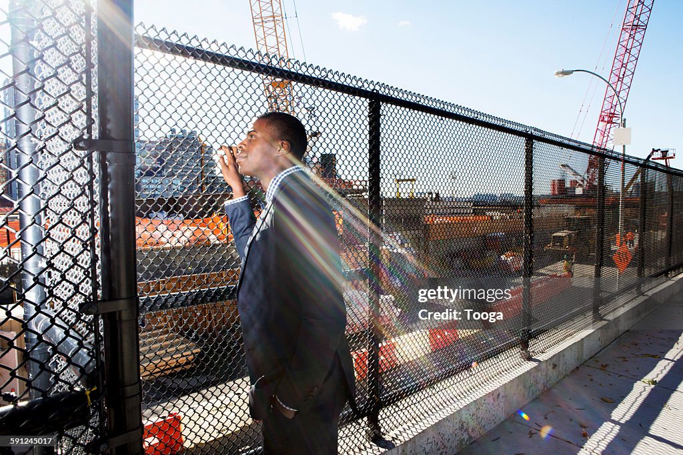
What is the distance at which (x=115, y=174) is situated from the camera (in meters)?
1.47

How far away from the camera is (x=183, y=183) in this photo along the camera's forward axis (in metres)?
1.99

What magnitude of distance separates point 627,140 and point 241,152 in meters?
12.2

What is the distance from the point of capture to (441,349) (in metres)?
3.80

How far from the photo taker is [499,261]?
4379 mm

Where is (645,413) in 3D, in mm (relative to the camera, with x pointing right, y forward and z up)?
(3235, 4215, -1974)

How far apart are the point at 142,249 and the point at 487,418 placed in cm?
362

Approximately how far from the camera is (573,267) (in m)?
5.68

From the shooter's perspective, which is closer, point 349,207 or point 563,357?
point 349,207

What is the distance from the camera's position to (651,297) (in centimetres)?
801

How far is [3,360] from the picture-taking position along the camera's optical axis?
286 cm

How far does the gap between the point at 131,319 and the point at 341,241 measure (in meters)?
1.50

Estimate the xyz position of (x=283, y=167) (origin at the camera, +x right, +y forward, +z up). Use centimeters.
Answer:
(-29, 198, 30)

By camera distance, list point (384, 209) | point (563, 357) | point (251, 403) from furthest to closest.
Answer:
point (563, 357) > point (384, 209) > point (251, 403)

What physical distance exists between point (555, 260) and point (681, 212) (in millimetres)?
7839

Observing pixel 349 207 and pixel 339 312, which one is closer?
pixel 339 312

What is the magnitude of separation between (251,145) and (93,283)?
93cm

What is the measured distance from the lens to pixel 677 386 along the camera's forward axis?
4840 millimetres

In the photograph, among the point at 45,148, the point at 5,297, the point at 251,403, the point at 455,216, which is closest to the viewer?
the point at 45,148

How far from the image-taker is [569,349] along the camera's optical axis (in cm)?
517

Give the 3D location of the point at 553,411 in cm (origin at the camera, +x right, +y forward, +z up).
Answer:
(229, 428, -198)

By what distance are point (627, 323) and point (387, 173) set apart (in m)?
6.45
